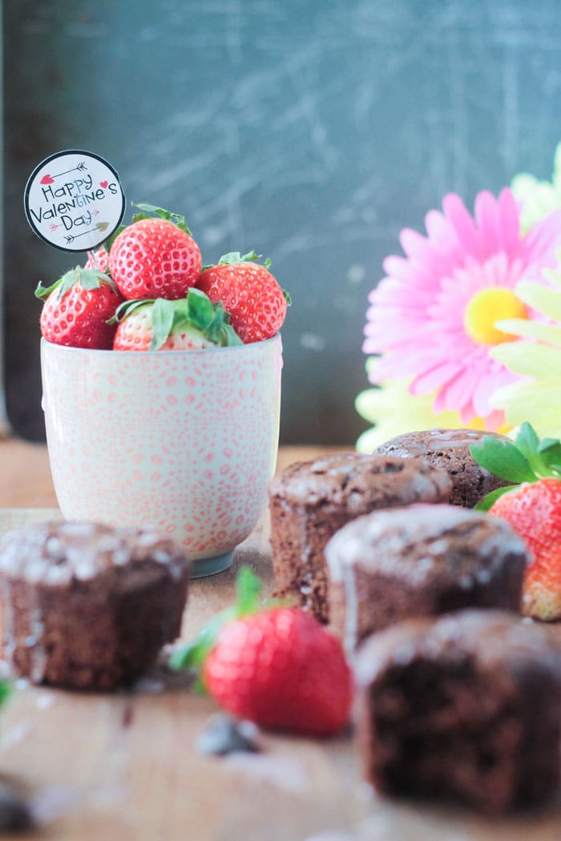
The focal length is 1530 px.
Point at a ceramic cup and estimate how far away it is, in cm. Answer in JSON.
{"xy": [166, 440], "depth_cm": 53.1}
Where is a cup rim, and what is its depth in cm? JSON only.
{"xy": [159, 352], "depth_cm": 52.0}
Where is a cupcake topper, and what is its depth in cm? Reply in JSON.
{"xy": [74, 200], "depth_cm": 54.5}
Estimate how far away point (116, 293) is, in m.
0.539
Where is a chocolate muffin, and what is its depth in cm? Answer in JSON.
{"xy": [421, 567], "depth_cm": 44.4}
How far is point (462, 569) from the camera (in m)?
0.446
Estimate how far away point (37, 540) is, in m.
0.465
